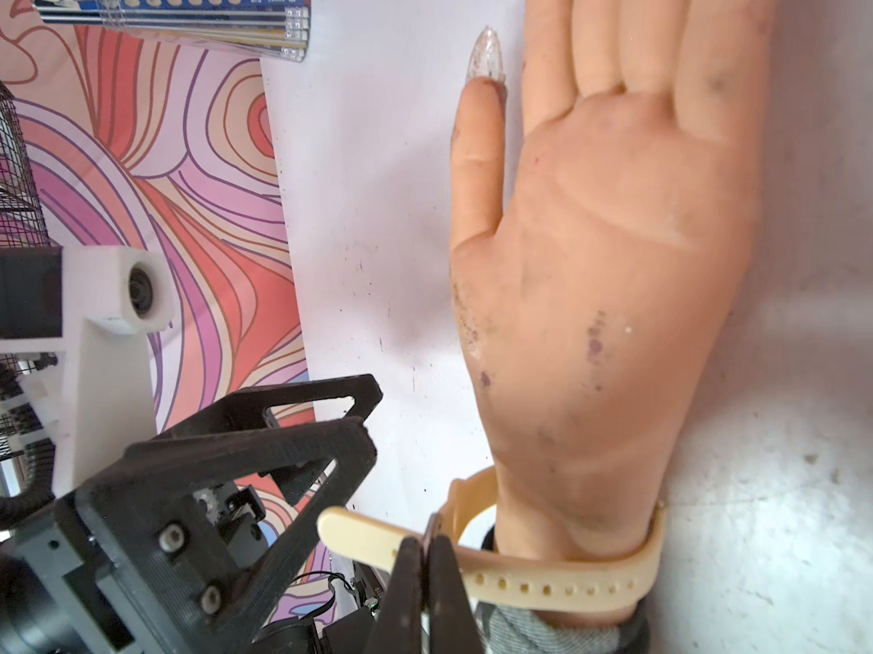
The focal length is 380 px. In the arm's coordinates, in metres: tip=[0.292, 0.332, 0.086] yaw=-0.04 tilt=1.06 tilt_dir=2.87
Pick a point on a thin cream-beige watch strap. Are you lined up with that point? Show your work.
Thin cream-beige watch strap: pixel (559, 584)
Going straight down, the gripper lands at: (544, 511)
Error right in the picture ≈ 0.012 m
Error up in the picture ≈ -0.011 m
Picture right, in the arm's axes = (cos(yaw), sin(yaw)) = (cos(-0.04), sin(-0.04)) = (0.999, -0.040)
Picture up, in the arm's axes = (-sin(yaw), cos(yaw)) = (0.040, 0.999)
Move = error right * picture right + error up * picture up = 0.012 * (0.999, -0.040) + (-0.011) * (0.040, 0.999) = (0.012, -0.011) m
New position = tip + move = (0.292, 0.332) + (0.012, -0.011) = (0.304, 0.321) m
Distance to move = sqrt(0.012^2 + (-0.011)^2) = 0.016 m
Lined up (within 0.02 m)? 0.016 < 0.02, so yes
